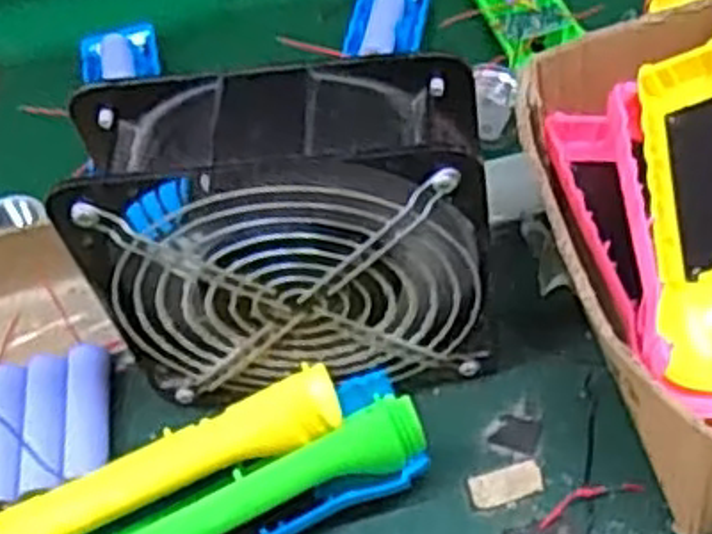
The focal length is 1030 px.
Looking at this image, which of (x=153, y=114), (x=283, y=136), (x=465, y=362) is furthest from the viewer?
(x=465, y=362)

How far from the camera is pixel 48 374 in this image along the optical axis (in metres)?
0.480

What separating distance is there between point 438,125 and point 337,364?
0.110 m

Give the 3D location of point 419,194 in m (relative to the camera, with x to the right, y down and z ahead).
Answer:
(0.022, -0.025, 0.352)

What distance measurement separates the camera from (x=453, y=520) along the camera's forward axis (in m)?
0.419

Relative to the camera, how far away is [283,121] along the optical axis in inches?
14.07

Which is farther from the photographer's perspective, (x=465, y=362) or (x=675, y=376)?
(x=465, y=362)

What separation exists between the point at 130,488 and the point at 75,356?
9.6 centimetres

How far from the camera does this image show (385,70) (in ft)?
1.250

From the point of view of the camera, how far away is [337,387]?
0.436m

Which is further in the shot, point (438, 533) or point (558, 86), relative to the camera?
point (558, 86)

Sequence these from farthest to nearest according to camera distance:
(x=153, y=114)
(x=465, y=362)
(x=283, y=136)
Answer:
(x=465, y=362)
(x=153, y=114)
(x=283, y=136)

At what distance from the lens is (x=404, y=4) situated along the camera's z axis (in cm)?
60.0

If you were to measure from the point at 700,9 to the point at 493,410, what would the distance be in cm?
20.7

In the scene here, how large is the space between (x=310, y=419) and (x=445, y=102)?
13.0 cm

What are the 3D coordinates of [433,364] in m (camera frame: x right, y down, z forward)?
(0.033, 0.041, 0.437)

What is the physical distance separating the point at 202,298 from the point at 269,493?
77 millimetres

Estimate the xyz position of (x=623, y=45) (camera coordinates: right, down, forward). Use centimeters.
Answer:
(12.3, -10.2, 46.1)

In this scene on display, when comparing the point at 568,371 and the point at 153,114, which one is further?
the point at 568,371

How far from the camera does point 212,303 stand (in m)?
0.398

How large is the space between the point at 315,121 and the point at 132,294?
97 mm

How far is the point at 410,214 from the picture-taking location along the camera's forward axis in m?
0.358

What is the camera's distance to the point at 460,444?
438mm
